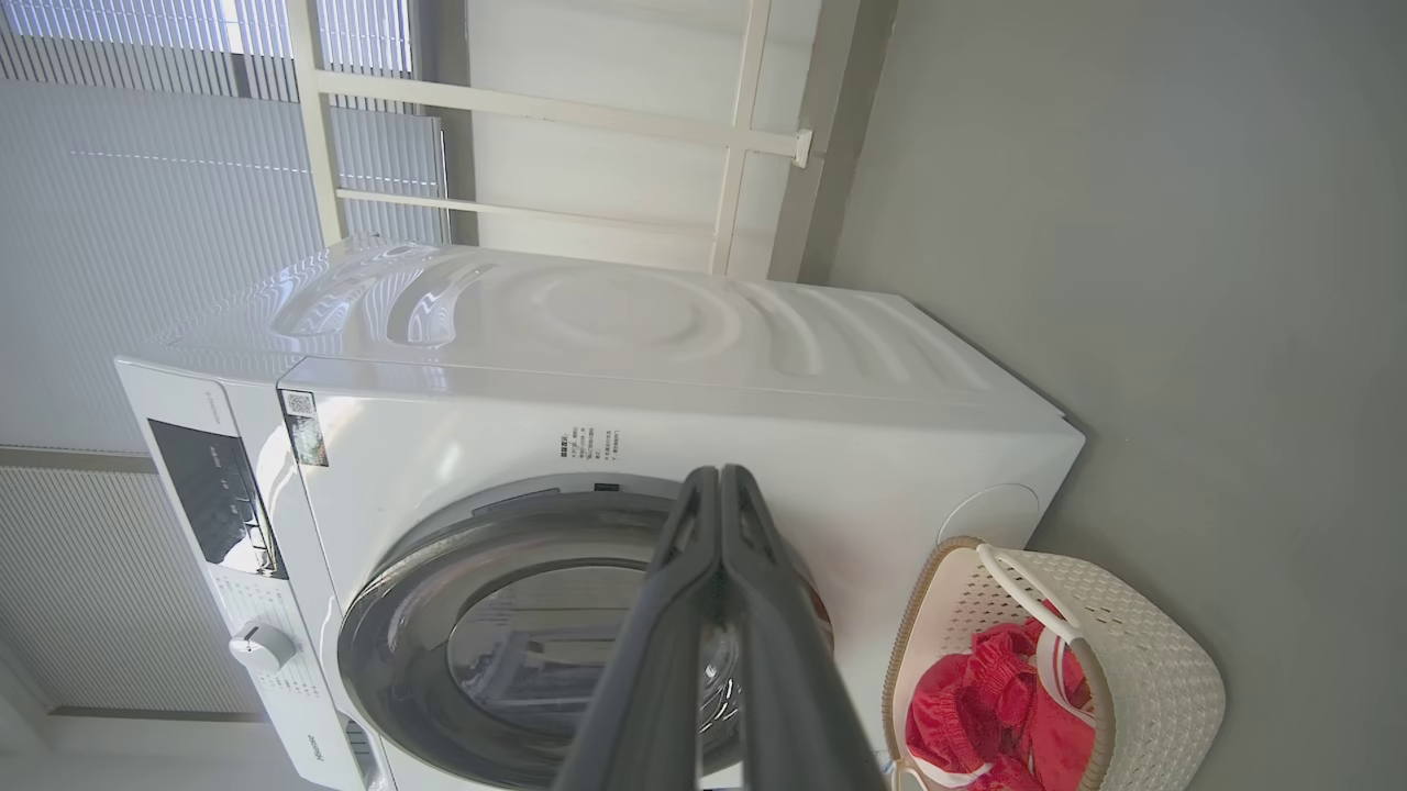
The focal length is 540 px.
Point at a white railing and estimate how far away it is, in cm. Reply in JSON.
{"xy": [740, 138], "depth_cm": 104.0}
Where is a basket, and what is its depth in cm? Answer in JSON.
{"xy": [1140, 673], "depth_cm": 33.1}
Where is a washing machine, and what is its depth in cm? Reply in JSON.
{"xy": [432, 415], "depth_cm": 38.8}
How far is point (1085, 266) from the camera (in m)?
0.509
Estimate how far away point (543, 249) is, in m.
1.163
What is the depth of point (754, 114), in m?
1.149
